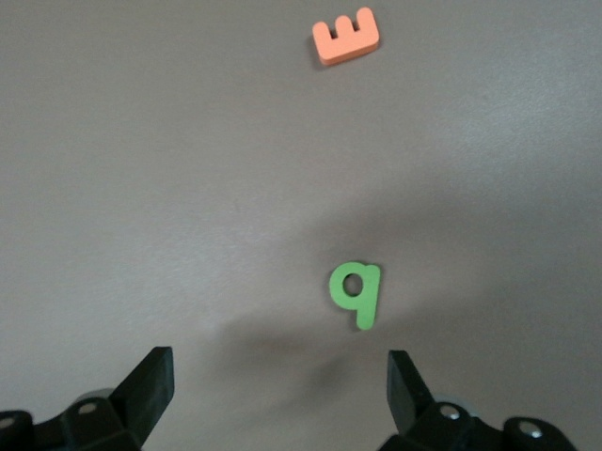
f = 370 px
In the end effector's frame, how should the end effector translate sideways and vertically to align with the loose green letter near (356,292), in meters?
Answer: It's 0.037 m right and 0.027 m up in the gripper's frame.
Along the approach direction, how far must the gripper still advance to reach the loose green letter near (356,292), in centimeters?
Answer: Around 2.7 cm forward.
